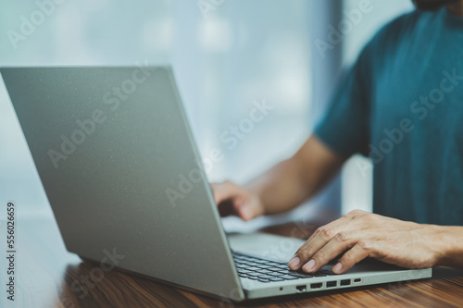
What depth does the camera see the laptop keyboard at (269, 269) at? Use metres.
0.943 m, roughly.

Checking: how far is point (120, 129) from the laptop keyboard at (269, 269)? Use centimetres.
Roughly 25.4 cm in a straight line.

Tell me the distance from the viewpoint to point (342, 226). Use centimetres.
It's 97.7 cm away.

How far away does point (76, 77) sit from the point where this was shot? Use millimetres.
Roughly 891 mm from the viewpoint.

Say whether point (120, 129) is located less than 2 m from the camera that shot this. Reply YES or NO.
YES

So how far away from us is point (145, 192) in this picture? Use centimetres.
Estimated at 87.8 cm.

